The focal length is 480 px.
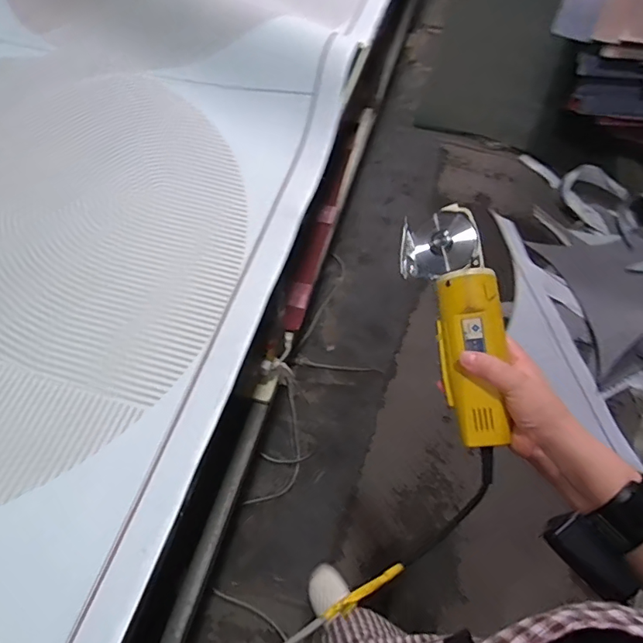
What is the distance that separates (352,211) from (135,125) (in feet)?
3.36

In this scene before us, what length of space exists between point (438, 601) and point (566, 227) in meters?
1.39

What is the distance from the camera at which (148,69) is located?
40.96 inches

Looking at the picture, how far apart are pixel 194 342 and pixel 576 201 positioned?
1.73m

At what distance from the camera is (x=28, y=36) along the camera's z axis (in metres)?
1.11

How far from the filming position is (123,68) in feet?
3.43

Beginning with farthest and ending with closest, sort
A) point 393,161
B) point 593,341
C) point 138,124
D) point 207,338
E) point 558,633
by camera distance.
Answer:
point 393,161 → point 593,341 → point 138,124 → point 207,338 → point 558,633

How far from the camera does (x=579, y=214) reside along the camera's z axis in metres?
1.86

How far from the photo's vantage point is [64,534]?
2.000 ft

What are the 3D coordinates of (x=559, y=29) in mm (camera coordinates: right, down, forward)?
(847, -1040, 1708)

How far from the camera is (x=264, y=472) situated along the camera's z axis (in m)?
1.35

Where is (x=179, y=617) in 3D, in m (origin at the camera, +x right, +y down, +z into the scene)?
(-0.269, 0.560, 0.908)

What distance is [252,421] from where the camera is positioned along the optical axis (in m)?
1.09

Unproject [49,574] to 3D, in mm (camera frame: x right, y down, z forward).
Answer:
(-331, 308, 585)

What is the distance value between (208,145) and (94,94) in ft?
1.01

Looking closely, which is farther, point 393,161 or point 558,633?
point 393,161

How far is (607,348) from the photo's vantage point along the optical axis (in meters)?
1.65

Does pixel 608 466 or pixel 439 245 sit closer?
pixel 608 466

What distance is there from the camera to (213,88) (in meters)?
1.01

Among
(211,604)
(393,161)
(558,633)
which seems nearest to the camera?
(558,633)

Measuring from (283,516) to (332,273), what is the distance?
81.7cm

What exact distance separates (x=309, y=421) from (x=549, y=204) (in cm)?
127.7

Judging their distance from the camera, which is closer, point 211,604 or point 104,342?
point 104,342
